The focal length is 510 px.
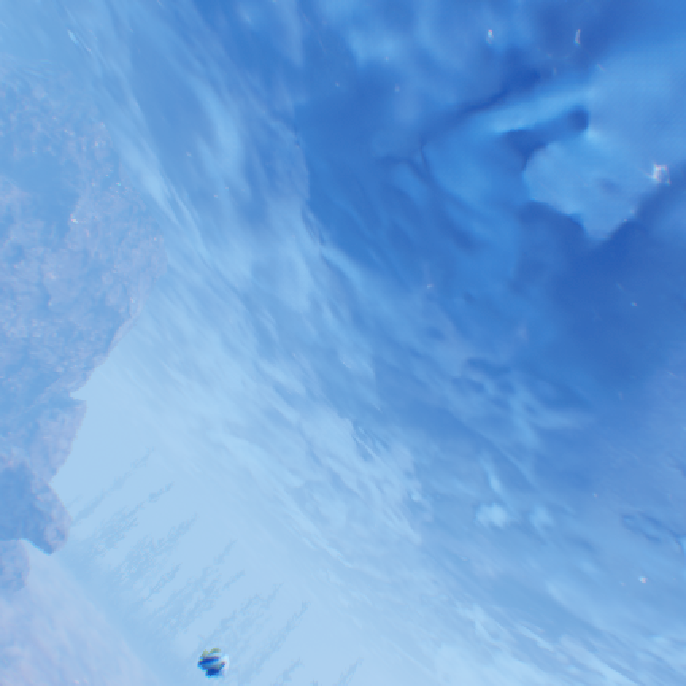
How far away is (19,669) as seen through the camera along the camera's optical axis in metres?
12.3

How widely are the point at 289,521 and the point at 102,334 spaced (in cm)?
2622

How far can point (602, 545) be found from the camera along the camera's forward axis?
1425 cm

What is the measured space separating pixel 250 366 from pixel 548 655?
18882 millimetres

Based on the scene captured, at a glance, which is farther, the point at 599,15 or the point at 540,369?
the point at 540,369

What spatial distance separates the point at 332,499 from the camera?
95.8 feet

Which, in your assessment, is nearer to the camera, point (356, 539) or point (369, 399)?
point (369, 399)

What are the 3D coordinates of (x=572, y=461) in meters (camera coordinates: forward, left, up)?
(13.02, -5.91, -3.11)

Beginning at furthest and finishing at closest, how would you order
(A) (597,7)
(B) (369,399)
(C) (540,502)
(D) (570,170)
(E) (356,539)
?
(E) (356,539), (B) (369,399), (C) (540,502), (D) (570,170), (A) (597,7)

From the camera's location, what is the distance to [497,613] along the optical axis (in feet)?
74.1

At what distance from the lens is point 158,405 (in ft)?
163

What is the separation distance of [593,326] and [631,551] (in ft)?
24.4

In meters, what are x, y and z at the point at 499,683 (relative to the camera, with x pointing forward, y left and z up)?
(28.97, -9.30, -20.40)

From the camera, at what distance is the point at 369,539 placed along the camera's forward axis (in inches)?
1145

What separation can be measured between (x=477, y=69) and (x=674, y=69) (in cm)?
296

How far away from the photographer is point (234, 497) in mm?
52819

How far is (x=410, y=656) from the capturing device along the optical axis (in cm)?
4150

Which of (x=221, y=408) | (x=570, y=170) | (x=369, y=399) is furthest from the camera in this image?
(x=221, y=408)

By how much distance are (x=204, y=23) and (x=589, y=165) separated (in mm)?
9760

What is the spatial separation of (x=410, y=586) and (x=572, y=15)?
95.0 ft

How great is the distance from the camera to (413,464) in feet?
63.4

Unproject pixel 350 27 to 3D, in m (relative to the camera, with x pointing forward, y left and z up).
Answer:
(10.12, -0.12, 5.92)
